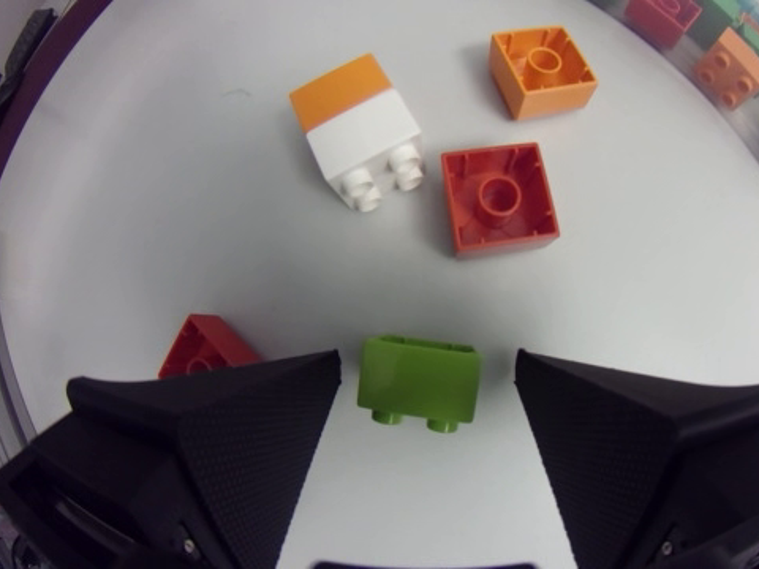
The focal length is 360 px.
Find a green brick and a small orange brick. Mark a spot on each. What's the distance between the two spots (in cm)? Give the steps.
Green brick: pixel (415, 392), depth ≈ 9.0 cm
Small orange brick: pixel (543, 71), depth ≈ 11.3 cm
Gap across the image ≈ 11.3 cm
Depth gap = 11.3 - 9.0 = 2.3 cm
Distance = √(gap across the image² + depth gap²) = √(11.3² + 2.3²) = 11.5 cm
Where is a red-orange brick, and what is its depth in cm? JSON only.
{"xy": [498, 199], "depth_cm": 11.6}
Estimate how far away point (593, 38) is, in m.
0.138
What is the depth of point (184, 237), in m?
0.132
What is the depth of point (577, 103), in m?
0.122
